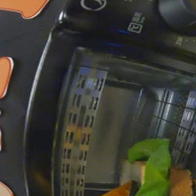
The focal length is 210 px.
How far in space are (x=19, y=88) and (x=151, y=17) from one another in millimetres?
549

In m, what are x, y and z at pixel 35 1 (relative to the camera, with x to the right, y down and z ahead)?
(-0.210, -0.325, 0.541)

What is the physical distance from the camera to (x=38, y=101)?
102mm

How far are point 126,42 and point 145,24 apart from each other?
1.4cm

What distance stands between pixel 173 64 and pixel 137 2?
0.148 feet

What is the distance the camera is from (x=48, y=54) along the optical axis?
98 mm

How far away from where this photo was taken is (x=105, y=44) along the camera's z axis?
0.102 m

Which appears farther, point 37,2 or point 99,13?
point 37,2

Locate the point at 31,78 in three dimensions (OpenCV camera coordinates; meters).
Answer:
(-0.197, -0.065, 0.579)

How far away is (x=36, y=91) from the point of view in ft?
0.331

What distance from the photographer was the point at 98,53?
0.106m

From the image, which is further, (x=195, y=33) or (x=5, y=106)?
(x=5, y=106)

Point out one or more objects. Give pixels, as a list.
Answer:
- black metal toaster oven (155,87)

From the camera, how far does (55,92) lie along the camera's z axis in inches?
4.08

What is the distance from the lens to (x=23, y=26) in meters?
0.551

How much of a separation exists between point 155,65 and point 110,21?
4.0 cm

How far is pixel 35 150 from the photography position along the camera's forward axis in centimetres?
10.8
